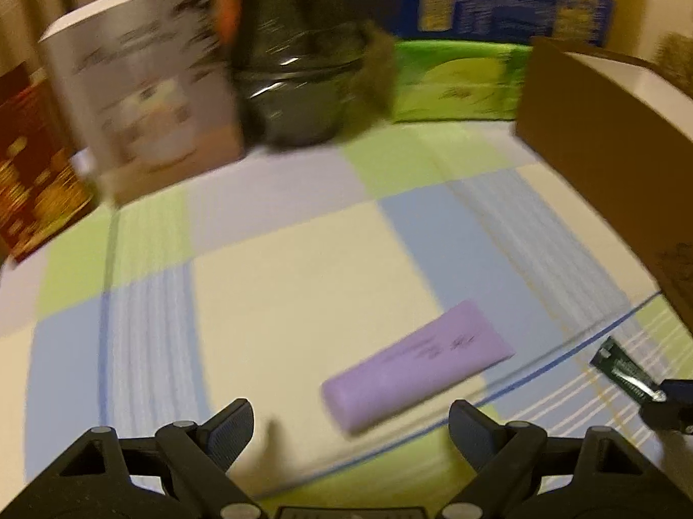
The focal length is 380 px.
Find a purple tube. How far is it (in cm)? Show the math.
Pixel: (459, 344)
Opposite edges: (401, 340), (429, 397)
Apparent size = √((429 − 401)² + (397 − 340)²) = 64 px
Real size ≈ 3.2 cm
Distance = focal length × real size / apparent size = 380 × 3.2 / 64 = 19.0 cm
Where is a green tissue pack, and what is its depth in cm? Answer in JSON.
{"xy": [456, 80], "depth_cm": 31.8}
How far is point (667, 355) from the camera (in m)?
0.205
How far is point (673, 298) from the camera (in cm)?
22.6
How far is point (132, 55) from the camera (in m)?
0.196
